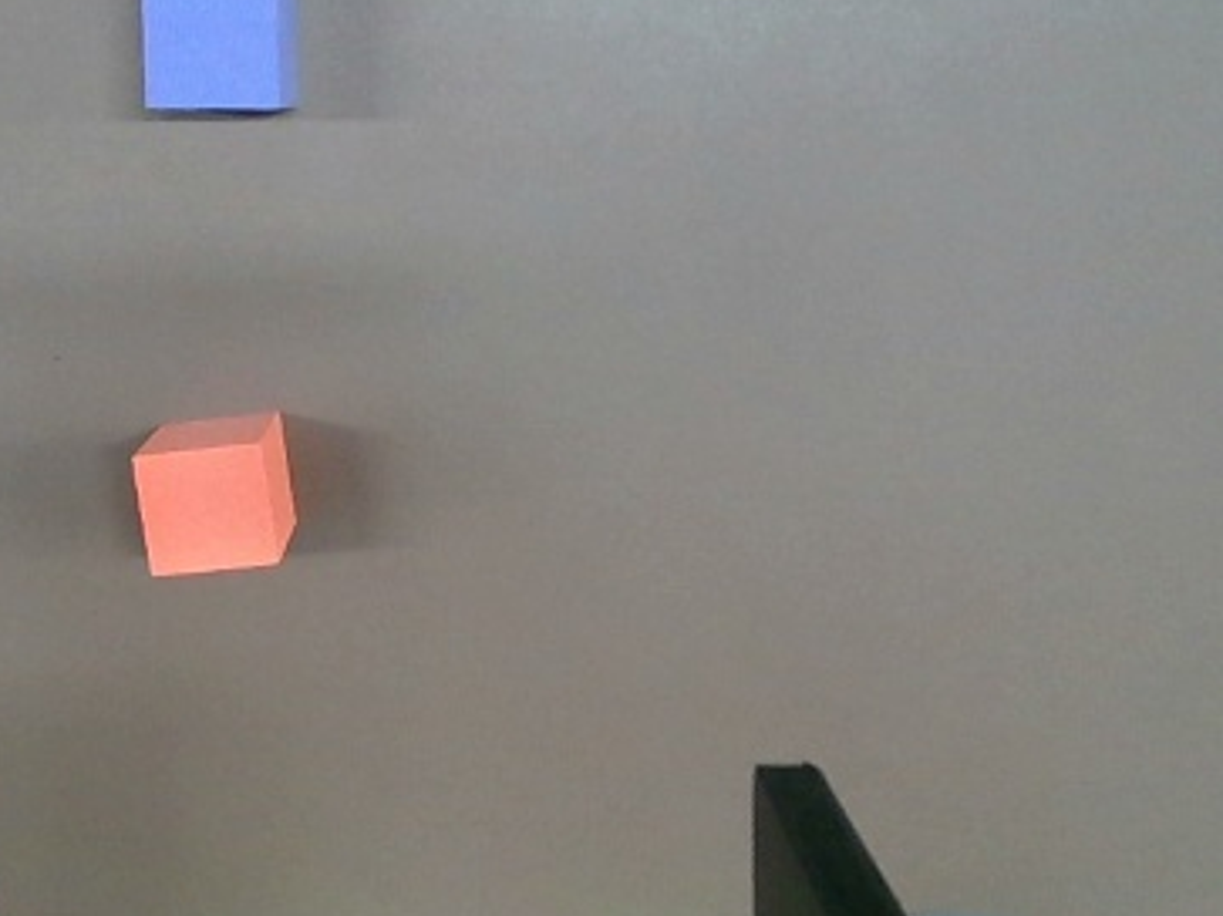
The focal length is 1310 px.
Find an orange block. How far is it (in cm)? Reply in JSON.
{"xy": [213, 479], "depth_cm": 60.6}
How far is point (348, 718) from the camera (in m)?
0.698
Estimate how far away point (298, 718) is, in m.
0.699
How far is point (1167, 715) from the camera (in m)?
0.687
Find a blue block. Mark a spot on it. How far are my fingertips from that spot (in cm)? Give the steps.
Where the fingertips would meet: pixel (370, 789), depth ~ 16.4 cm
Blue block: pixel (220, 25), depth ~ 56.5 cm
Forward = object depth - fingertip depth = 56.5 - 16.4 = 40.1 cm
Right of the fingertips ~ -9.1 cm
Down from the fingertips ~ -18.6 cm
Total distance = sqrt(forward**2 + right**2 + down**2) = sqrt(40.1**2 + (-9.1)**2 + (-18.6)**2) = 45.1 cm
